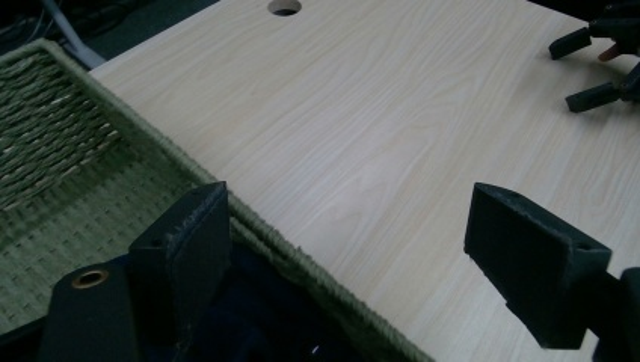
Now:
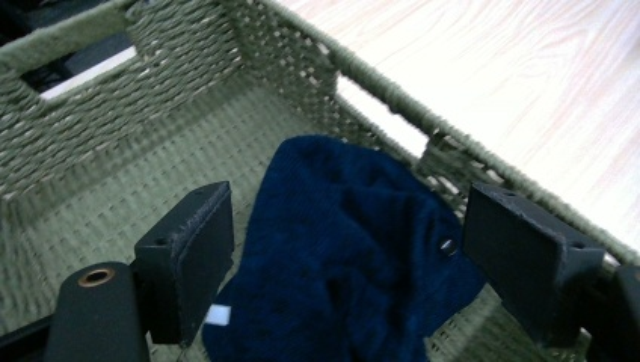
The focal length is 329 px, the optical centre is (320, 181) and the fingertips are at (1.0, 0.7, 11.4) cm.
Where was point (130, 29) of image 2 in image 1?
out of view
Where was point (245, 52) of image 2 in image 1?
[116, 127]
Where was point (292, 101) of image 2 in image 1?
[171, 179]
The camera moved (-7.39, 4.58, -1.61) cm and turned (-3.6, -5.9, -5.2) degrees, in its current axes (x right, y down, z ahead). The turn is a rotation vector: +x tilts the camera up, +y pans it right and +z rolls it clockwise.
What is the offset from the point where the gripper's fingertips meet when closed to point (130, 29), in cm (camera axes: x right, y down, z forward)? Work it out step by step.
In image 1: out of view, so can't triangulate
Depth by eye ≈ 25.9 cm
Right of the camera ≈ -15.1 cm
Down from the camera ≈ -12.1 cm
From the fingertips = (right, down, depth) - fingertips = (-15.1, -12.1, 25.9) - (1.0, 0.7, 11.4) = (-16.1, -12.8, 14.5) cm
Between the fingers? no
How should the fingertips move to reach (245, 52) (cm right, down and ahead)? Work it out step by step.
In image 1: (116, 127)
Lens distortion: small
With the camera's turn undone = (116, 127) rotated by (3.6, 5.9, 5.2) degrees = (164, 93)
Parallax in x = 164 - 245 = -81 px
Pixels from centre = 164 - 320 = -156 px
Depth = (focal length × move right - pixels from centre × move ahead) / parallax = (329 × (-7.39) - (-156) × (-1.61)) / (-81) = (-2431.31 - 251.16) / (-81) = -2682.47 / (-81) = 33.1 cm
Right of the camera = (x - centre x) × depth / focal length = (245 - 320) × 33.1 / 329 = -7.5 cm
Down from the camera = (y - centre y) × depth / focal length = (52 - 181) × 33.1 / 329 = -13.0 cm
From the fingertips = (right, down, depth) - fingertips = (-7.5, -13.0, 33.1) - (1.0, 0.7, 11.4) = (-8.5, -13.7, 21.7) cm
Between the fingers? no
